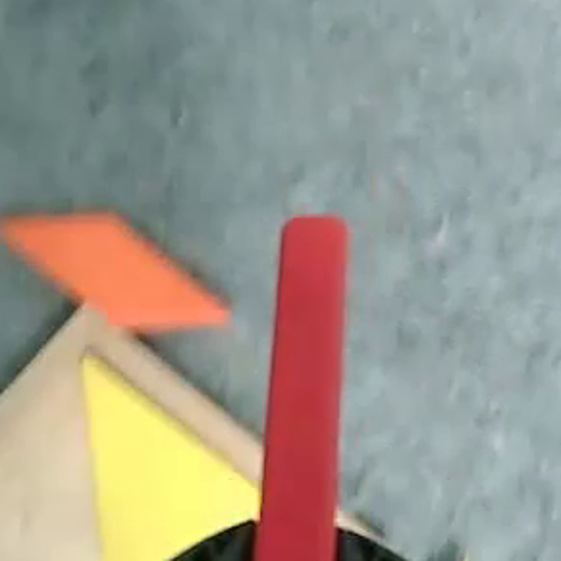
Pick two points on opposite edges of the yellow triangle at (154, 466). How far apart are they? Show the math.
True size: about 3.8 cm
Endpoints: (92, 473), (223, 459)
Size in the image = sqrt((223 - 92)^2 + (473 - 459)^2) = 132 px
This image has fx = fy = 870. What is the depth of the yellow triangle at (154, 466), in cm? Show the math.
Depth = focal length * true size / size in the image = 870 * 3.8 / 132 = 25.0 cm
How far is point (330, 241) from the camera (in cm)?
12.4
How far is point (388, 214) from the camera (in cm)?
28.0
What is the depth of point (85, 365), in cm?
25.9
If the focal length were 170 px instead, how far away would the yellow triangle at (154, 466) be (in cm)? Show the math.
Depth = focal length * true size / size in the image = 170 * 3.8 / 132 = 4.9 cm
